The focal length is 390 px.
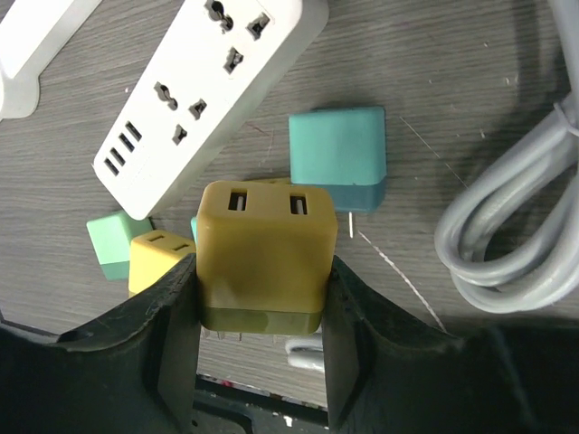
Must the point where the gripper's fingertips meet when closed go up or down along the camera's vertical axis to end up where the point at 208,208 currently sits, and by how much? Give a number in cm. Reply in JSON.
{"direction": "up", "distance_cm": 2.1}

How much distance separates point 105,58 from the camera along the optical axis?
241 mm

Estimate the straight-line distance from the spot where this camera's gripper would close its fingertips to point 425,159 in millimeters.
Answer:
94

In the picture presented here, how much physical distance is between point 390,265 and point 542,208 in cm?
7.2

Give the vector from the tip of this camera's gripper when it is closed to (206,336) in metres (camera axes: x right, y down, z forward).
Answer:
(-0.049, 0.069, 0.134)

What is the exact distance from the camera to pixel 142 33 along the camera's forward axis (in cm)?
22.4

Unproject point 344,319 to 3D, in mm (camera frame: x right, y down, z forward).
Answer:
(13, 24, 92)

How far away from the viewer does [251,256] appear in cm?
10.9

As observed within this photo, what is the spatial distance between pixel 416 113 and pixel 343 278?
100 mm

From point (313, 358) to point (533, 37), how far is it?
17.1cm

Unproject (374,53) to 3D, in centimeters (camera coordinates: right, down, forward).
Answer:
(3.8, -7.3, 17.9)

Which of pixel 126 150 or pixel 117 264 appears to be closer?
pixel 126 150

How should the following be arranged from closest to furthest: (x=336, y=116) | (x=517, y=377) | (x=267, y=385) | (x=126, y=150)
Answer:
(x=517, y=377) < (x=336, y=116) < (x=126, y=150) < (x=267, y=385)

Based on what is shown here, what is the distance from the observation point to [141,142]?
0.211 metres

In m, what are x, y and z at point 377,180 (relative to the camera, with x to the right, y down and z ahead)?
(0.038, -0.016, 0.172)

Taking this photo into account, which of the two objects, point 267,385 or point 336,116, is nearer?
point 336,116

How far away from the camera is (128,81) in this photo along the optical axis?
0.240 m

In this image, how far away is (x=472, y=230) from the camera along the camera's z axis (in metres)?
0.167

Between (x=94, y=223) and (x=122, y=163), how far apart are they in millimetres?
62

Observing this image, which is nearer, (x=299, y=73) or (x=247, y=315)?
(x=247, y=315)

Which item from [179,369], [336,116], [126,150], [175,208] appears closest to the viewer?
[179,369]

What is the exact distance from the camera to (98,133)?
265mm

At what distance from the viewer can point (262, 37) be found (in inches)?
6.51

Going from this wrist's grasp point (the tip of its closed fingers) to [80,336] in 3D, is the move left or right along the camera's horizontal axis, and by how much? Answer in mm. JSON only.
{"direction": "left", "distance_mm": 27}

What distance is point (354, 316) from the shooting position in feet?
0.292

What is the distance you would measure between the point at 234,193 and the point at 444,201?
11.3 cm

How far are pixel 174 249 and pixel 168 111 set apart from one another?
0.073m
